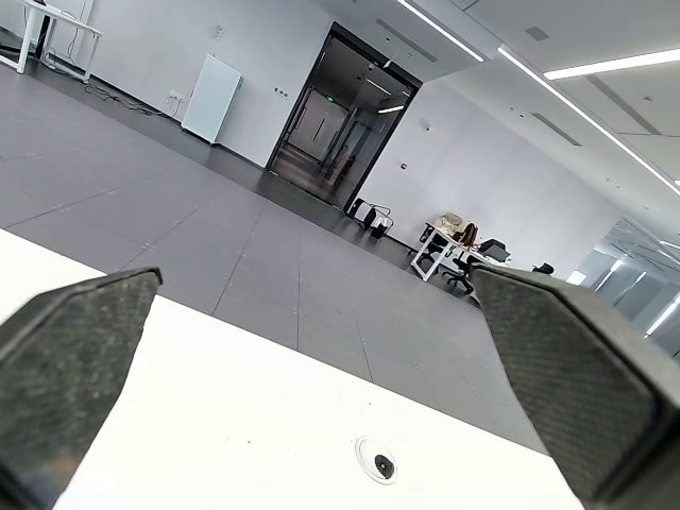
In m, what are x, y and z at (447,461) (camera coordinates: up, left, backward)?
(-0.273, -0.153, -0.458)

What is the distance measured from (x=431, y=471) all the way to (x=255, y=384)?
25.9 centimetres

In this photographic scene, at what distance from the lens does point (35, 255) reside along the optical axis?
1.276ft

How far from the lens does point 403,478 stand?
391 mm

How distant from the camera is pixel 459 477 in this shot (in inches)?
17.36

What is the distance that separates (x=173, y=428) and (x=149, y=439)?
0.02 m

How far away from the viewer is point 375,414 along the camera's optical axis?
463mm

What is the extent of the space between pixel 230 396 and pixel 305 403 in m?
0.10

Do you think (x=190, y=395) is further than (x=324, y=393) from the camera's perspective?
No

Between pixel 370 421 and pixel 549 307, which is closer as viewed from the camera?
pixel 549 307

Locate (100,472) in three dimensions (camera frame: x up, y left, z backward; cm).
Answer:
(-15.3, 18.1, -24.1)

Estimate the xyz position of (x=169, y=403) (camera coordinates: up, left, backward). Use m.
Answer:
(-0.132, 0.169, -0.319)

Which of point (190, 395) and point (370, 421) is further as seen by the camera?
point (370, 421)

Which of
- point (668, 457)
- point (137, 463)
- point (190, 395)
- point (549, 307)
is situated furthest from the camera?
point (190, 395)

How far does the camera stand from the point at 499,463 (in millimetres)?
515

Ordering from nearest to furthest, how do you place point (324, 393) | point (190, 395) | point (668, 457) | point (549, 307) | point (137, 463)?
point (668, 457)
point (549, 307)
point (137, 463)
point (190, 395)
point (324, 393)

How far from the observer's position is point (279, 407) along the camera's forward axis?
38.5 cm

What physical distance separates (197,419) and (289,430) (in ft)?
0.33

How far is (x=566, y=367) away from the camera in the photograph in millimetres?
61

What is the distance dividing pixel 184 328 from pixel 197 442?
6.21 inches

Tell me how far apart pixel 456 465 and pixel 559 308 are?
1.630 feet

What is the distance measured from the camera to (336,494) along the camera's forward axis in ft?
1.07

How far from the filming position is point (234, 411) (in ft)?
1.15
